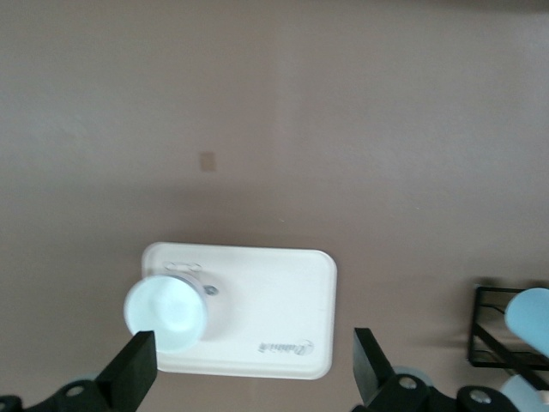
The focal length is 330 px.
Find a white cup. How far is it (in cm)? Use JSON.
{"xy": [167, 312], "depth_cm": 53.2}
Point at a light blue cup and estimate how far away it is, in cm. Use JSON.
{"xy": [527, 316], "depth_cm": 42.4}
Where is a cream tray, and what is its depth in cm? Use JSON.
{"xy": [274, 299], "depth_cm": 53.9}
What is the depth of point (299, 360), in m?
0.551
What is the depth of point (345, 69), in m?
0.487
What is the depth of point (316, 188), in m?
0.513
